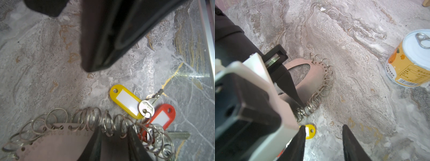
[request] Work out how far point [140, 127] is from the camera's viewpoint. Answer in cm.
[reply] 10.4
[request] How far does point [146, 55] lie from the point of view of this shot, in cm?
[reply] 12.1
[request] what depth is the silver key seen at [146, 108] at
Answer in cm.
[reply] 10.7
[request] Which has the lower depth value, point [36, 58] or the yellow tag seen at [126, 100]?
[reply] yellow tag seen at [126, 100]
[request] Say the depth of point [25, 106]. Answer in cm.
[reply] 12.1
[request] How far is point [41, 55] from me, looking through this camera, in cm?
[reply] 13.1
